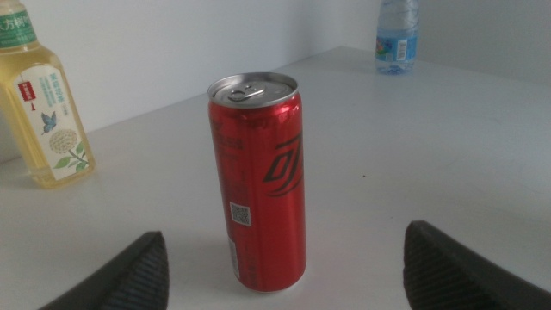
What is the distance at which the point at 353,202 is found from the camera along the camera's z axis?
36.6 cm

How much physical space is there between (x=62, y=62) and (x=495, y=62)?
2.239 ft

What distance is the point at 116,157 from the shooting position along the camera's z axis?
0.476 meters

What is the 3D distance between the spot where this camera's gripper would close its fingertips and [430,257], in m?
0.040

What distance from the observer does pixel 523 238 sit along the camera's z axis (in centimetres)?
31.0

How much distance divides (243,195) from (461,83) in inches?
19.77

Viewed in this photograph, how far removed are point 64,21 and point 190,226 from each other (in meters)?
0.300

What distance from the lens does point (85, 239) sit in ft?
1.143

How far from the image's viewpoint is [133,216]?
373mm

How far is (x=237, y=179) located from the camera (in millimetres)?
226

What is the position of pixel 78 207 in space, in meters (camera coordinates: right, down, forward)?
(-0.201, 0.051, 0.392)

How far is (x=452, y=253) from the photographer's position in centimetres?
9.4

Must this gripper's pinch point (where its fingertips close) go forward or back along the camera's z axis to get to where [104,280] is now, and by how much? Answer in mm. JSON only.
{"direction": "back", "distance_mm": 33}

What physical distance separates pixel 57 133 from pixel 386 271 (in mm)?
346

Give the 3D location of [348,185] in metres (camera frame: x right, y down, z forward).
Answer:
(0.069, 0.029, 0.391)

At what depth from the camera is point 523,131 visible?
0.461 m

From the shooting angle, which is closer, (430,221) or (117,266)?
(117,266)

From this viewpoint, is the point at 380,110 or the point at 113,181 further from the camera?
the point at 380,110

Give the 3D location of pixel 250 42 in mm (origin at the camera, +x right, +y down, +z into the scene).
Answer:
(-47, -189, 646)

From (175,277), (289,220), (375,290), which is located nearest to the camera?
(289,220)

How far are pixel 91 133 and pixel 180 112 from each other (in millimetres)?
123

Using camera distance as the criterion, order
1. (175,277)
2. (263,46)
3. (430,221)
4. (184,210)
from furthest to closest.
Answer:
(263,46), (184,210), (430,221), (175,277)

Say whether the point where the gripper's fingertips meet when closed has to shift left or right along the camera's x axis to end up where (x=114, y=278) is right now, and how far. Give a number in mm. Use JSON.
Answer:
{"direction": "left", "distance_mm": 40}

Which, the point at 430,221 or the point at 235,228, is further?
the point at 430,221

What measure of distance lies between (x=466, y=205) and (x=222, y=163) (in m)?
0.238

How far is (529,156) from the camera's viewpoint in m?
0.413

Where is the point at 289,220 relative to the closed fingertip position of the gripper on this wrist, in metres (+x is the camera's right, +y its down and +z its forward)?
(0.003, 0.012, 0.129)
